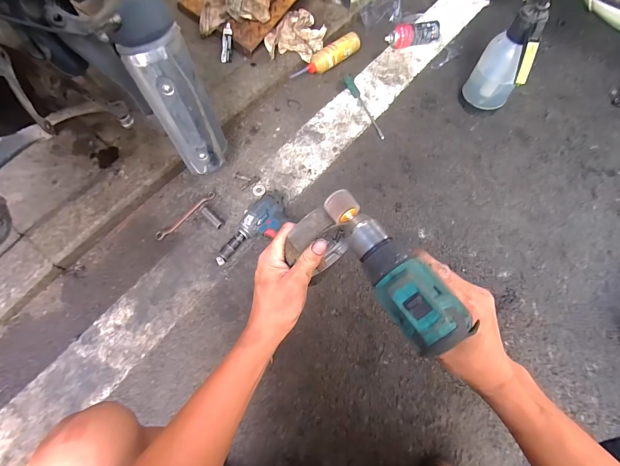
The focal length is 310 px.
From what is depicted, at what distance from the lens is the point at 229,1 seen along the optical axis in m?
0.961

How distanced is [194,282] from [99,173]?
40.3cm

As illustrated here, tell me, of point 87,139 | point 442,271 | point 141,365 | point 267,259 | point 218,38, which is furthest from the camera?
point 218,38

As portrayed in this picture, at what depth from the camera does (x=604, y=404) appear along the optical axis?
2.099ft

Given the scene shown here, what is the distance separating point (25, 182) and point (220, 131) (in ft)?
1.708

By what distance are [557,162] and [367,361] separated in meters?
0.773

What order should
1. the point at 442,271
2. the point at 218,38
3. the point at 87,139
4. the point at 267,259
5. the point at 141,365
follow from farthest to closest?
the point at 218,38 > the point at 87,139 > the point at 141,365 > the point at 267,259 > the point at 442,271

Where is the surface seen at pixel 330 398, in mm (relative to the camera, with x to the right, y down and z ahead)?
(43, 353, 656)

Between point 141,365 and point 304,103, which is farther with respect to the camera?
point 304,103

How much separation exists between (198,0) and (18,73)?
749 millimetres

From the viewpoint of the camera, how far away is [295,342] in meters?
0.699

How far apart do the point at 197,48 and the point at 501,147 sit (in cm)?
98.8

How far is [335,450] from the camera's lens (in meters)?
0.616

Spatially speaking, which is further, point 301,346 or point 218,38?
point 218,38

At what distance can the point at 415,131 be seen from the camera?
3.033ft

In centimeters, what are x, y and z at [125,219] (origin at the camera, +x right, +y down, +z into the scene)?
(-48.6, -3.5, 80.9)

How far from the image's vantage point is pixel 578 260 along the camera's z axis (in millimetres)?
758

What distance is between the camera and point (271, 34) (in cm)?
96.6

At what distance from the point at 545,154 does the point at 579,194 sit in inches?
5.48

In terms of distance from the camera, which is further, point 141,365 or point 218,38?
point 218,38

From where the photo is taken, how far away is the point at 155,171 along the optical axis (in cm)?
82.4

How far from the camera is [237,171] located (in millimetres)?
879

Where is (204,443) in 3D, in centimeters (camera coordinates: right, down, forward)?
(-9.9, 19.7, 28.7)
